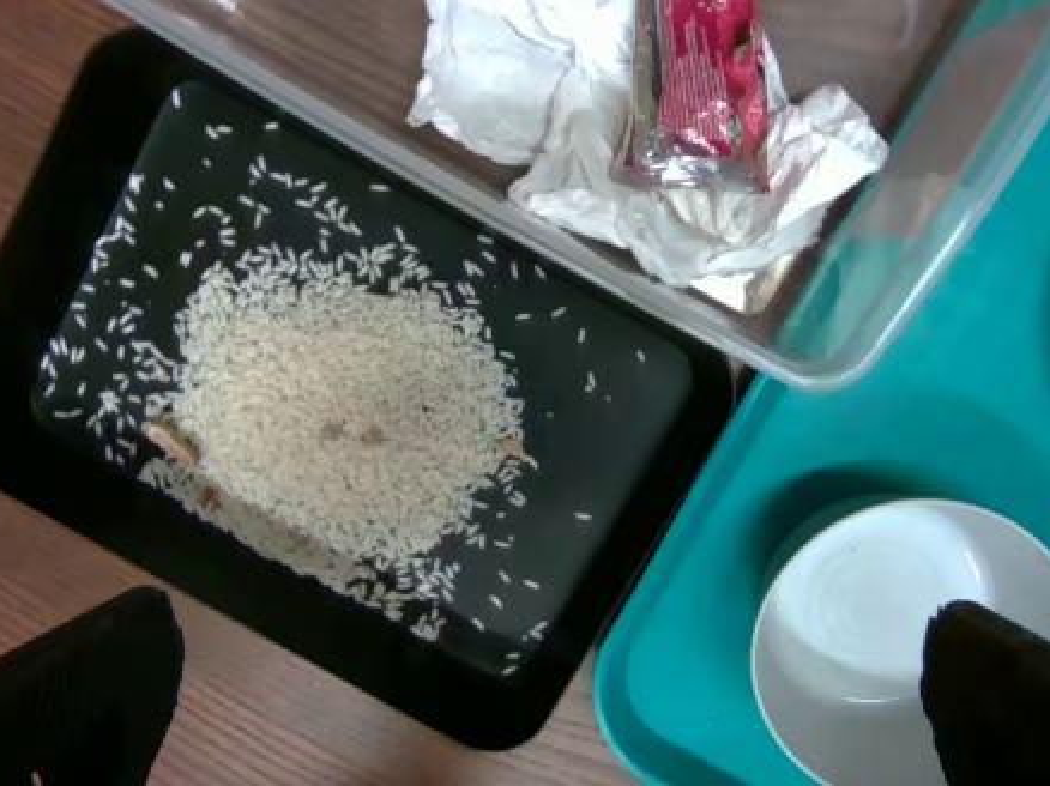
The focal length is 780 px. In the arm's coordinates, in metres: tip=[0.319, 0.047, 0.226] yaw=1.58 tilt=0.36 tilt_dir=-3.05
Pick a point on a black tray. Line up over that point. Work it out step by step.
Black tray: at (487, 710)
Where the gripper would land: (570, 386)
Error right in the image ≈ -0.032 m
Error up in the image ≈ -0.136 m
Image right, in the arm's axes = (cos(yaw), sin(yaw)) = (cos(1.58), sin(1.58)) = (-0.009, 1.000)
Image up, in the arm's axes = (-sin(yaw), cos(yaw)) = (-1.000, -0.009)
Move = error right · image right + error up · image up = -0.032 · (-0.009, 1.000) + (-0.136) · (-1.000, -0.009) = (0.136, -0.031) m
Goal = tip + move = (0.319, 0.047) + (0.136, -0.031) = (0.455, 0.016) m
Length of the move = √(0.136² + (-0.031)²) = 0.139 m
Lined up before moving (within 0.02 m)? 0.139 ≥ 0.02, so no
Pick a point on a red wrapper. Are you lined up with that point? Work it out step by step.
Red wrapper: at (694, 142)
Where the gripper would land: (570, 386)
Error right in the image ≈ 0.041 m
Error up in the image ≈ 0.090 m
Image right, in the arm's axes = (cos(yaw), sin(yaw)) = (cos(1.58), sin(1.58)) = (-0.009, 1.000)
Image up, in the arm's axes = (-sin(yaw), cos(yaw)) = (-1.000, -0.009)
Move = error right · image right + error up · image up = 0.041 · (-0.009, 1.000) + 0.090 · (-1.000, -0.009) = (-0.090, 0.040) m
Goal = tip + move = (0.319, 0.047) + (-0.090, 0.040) = (0.229, 0.087) m
Length of the move = √((-0.090)² + 0.040²) = 0.098 m
Lined up (within 0.02 m)? 0.098 ≥ 0.02, so no
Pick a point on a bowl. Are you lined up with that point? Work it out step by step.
Bowl: at (919, 554)
Where the gripper would land: (570, 386)
Error right in the image ≈ 0.146 m
Error up in the image ≈ -0.068 m
Image right, in the arm's axes = (cos(yaw), sin(yaw)) = (cos(1.58), sin(1.58)) = (-0.009, 1.000)
Image up, in the arm's axes = (-sin(yaw), cos(yaw)) = (-1.000, -0.009)
Move = error right · image right + error up · image up = 0.146 · (-0.009, 1.000) + (-0.068) · (-1.000, -0.009) = (0.067, 0.147) m
Goal = tip + move = (0.319, 0.047) + (0.067, 0.147) = (0.386, 0.194) m
Length of the move = √(0.067² + 0.147²) = 0.162 m
Lined up (within 0.02 m)? 0.162 ≥ 0.02, so no
